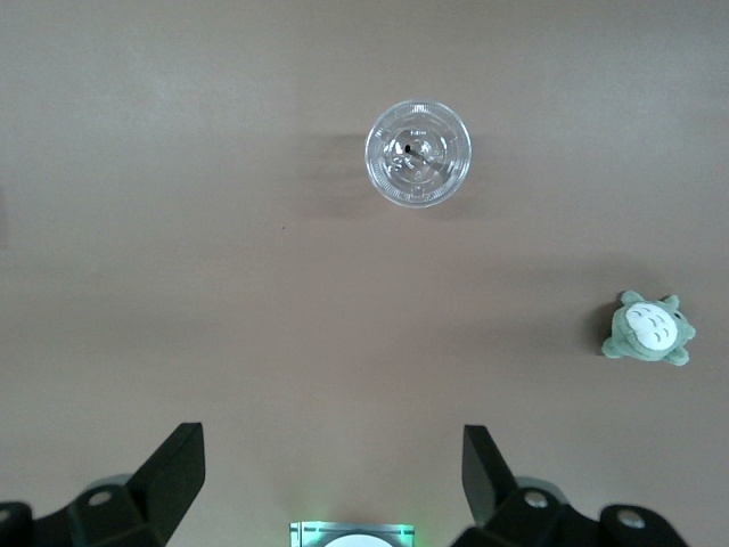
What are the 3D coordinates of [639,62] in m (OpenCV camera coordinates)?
(0.323, -0.253, 0.518)

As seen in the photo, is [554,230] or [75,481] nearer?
[554,230]

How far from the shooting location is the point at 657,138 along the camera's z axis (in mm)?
540

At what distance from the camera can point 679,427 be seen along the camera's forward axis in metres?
0.642

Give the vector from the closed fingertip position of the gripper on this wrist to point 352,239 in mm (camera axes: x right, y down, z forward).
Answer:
(-9, -106, 411)

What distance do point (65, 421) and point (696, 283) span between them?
915 mm

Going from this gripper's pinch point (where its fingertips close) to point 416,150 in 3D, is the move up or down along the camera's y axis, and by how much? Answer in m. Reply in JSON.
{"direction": "up", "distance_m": 0.174}

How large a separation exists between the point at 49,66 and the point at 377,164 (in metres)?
0.431

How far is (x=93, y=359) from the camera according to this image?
621 mm

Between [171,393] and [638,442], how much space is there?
691mm

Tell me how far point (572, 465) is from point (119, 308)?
2.286ft

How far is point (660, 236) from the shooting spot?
0.571 meters

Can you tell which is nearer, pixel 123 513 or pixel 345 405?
pixel 123 513

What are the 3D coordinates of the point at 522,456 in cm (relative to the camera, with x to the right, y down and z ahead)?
(23.2, 27.1, 65.7)

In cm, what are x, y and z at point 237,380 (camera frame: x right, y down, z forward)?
(-18.5, 14.9, 62.8)

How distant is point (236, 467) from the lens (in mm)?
665

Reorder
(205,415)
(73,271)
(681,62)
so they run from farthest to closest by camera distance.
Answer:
(205,415)
(73,271)
(681,62)

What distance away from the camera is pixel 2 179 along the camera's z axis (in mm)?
557

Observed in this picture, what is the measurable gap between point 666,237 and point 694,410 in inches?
10.56

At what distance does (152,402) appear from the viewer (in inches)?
25.13

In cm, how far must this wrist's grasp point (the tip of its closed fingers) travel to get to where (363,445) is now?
52.6

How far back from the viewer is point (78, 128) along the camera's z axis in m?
0.541

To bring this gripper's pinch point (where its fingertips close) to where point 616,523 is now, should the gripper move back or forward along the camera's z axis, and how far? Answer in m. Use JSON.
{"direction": "back", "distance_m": 0.069}

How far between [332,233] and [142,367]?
335 millimetres

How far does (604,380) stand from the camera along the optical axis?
0.624 meters

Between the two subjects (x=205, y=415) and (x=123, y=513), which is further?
(x=205, y=415)

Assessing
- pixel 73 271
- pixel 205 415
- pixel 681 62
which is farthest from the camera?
pixel 205 415
